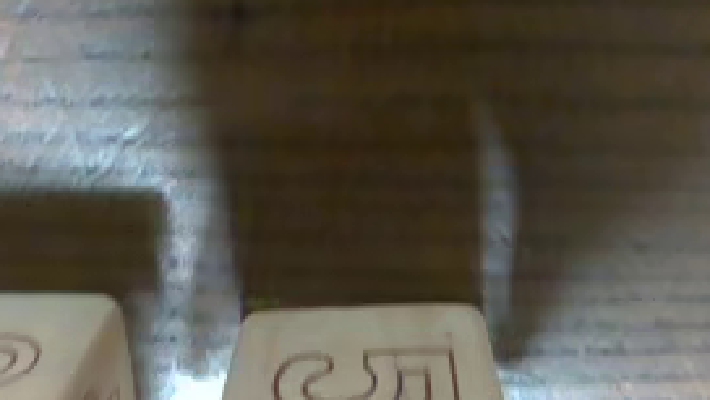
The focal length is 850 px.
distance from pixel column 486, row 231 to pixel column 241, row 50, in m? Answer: 0.035 meters
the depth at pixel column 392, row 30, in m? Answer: 0.091 meters
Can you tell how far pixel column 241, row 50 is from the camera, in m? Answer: 0.092 meters
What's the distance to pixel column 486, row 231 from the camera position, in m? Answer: 0.100 meters
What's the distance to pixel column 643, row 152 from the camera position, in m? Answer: 0.096 meters
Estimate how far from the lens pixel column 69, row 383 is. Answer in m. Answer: 0.089 meters
